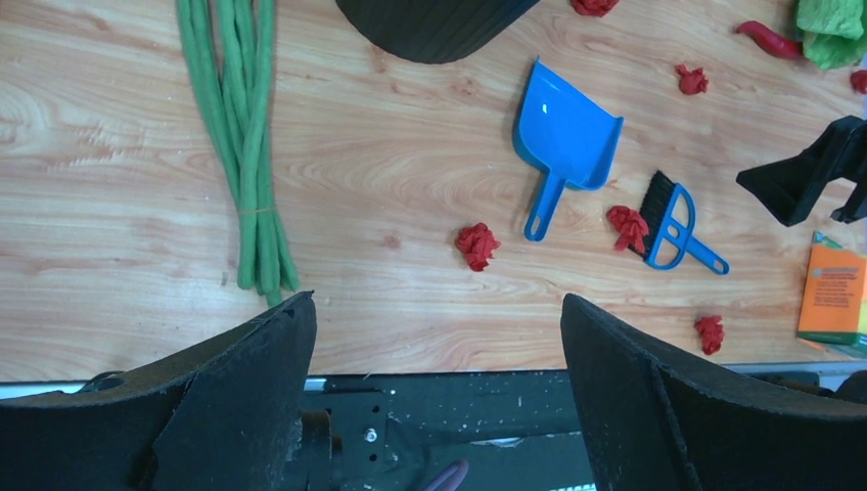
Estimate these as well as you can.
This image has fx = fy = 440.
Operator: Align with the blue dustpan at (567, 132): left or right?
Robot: right
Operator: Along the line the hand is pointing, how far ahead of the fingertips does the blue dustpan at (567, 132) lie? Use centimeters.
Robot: 31.4
